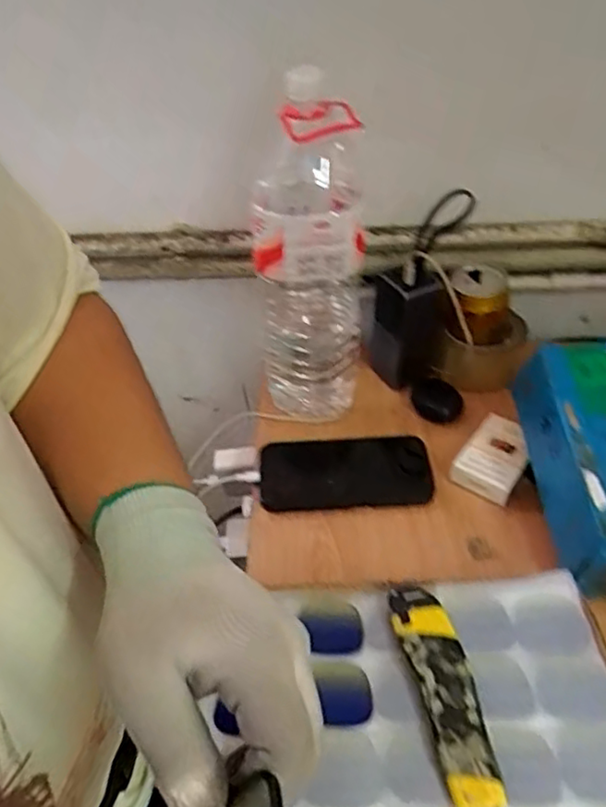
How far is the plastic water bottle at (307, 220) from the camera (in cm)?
60.3
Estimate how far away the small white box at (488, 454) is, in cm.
61.9
